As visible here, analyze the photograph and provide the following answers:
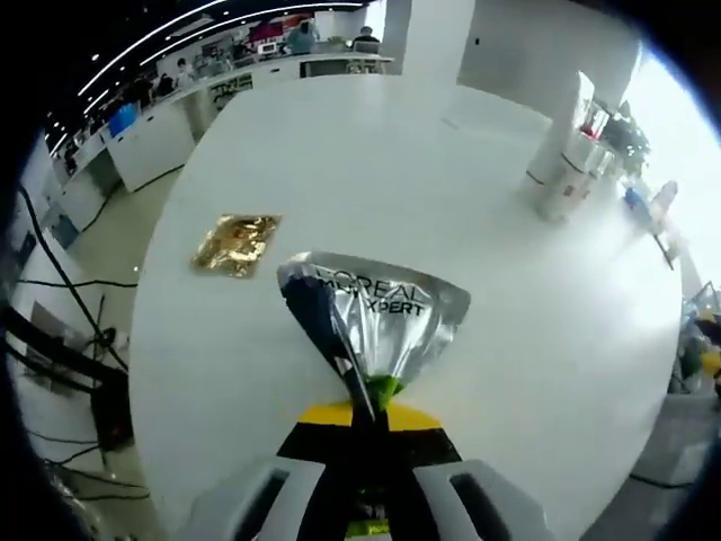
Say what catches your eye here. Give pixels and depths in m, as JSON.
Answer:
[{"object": "gold sachet", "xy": [234, 244], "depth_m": 0.171}, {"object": "silver sachet", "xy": [377, 316], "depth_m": 0.108}]

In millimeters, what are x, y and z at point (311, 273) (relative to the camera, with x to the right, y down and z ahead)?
(-29, -10, 111)

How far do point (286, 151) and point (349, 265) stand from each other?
0.756 ft

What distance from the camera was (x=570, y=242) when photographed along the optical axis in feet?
0.691

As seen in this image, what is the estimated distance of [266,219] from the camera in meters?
0.186

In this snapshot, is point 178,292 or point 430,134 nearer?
point 178,292

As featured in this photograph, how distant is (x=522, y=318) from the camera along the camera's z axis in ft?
0.518

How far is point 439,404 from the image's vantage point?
12.7 cm

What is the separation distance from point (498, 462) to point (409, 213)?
0.673ft

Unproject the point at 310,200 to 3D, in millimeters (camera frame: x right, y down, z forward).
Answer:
(-56, -85, 199)

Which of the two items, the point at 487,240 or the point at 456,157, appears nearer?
the point at 487,240

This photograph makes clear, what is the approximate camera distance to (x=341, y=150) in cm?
24.8

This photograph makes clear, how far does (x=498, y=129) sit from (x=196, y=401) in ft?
2.077

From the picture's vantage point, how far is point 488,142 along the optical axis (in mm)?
312

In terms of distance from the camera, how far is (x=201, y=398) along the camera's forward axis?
113mm

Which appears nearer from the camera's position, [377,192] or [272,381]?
[272,381]

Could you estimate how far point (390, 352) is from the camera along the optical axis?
0.104m

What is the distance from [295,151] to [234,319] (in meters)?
0.220
